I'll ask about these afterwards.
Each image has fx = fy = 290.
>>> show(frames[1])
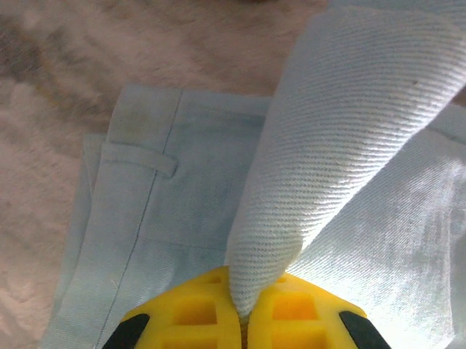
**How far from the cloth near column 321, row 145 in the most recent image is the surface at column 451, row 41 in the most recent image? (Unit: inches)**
1.4

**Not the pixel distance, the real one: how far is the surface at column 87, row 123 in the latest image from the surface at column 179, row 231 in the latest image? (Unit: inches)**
4.3

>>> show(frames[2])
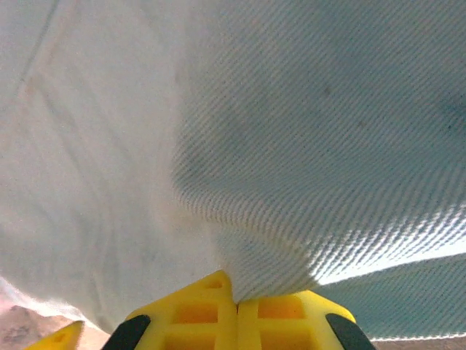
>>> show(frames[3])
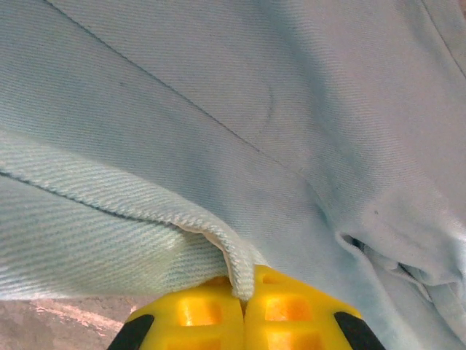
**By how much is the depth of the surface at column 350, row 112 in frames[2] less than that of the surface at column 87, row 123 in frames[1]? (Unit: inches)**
5.2

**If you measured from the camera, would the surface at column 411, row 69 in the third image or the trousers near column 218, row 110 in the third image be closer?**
trousers near column 218, row 110 in the third image

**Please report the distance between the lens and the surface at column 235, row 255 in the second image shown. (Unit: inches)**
3.2

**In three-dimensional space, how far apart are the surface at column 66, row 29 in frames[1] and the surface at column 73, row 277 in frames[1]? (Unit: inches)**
7.4

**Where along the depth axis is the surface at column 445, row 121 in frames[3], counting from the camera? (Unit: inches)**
11.1

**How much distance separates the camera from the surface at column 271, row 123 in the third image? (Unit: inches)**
7.3

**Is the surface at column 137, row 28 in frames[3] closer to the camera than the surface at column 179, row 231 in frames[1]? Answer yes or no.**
yes

